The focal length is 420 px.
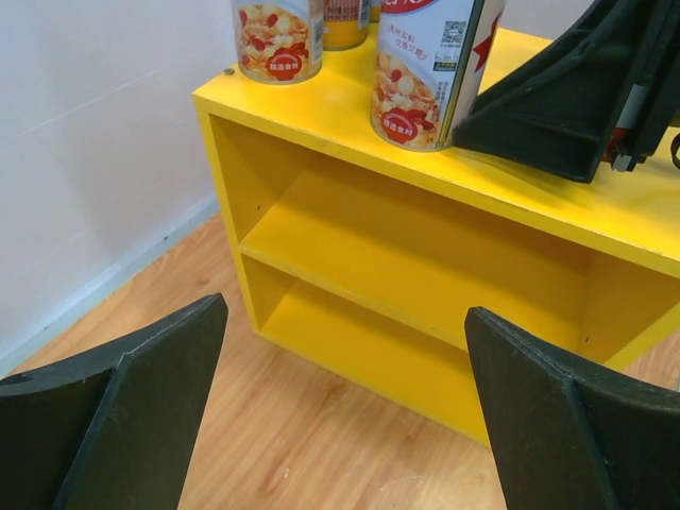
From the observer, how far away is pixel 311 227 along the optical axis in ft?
1.41

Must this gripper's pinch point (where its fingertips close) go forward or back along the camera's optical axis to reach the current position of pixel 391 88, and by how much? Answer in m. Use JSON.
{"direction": "forward", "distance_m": 0.091}

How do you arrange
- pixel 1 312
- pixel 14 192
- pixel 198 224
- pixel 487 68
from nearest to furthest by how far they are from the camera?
pixel 487 68, pixel 14 192, pixel 1 312, pixel 198 224

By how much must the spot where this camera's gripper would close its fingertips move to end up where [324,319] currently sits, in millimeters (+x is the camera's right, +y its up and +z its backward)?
(-29, -63, -414)

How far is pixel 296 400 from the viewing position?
19.96 inches

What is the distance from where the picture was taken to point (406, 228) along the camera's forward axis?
432 millimetres

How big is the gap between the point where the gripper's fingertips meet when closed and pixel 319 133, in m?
0.16

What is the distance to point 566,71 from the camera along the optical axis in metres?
0.20

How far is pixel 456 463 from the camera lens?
0.47m

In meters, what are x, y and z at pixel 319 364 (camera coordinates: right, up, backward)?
(-0.035, -0.136, -0.531)

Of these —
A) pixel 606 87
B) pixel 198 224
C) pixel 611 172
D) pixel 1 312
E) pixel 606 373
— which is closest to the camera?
pixel 606 373

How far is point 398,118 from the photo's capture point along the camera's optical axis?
250 millimetres

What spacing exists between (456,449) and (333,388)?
0.529 ft

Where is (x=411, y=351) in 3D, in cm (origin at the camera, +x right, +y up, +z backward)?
(8.5, -12.0, -54.0)

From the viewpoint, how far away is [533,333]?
0.36m

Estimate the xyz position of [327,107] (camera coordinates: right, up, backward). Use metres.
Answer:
(-0.013, 0.104, -0.286)

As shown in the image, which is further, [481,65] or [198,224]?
[198,224]

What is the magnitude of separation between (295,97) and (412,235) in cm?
19.2

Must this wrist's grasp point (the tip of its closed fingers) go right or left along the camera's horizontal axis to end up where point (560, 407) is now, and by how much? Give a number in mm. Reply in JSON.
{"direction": "right", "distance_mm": 44}

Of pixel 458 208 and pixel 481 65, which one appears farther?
pixel 458 208

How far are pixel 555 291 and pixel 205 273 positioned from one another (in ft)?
1.53

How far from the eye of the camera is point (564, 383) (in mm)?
82

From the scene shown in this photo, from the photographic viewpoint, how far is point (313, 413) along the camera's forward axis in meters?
0.50

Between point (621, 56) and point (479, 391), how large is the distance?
16.8 centimetres

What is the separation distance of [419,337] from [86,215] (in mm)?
466

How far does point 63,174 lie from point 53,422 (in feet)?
1.74

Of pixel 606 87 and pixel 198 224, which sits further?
pixel 198 224
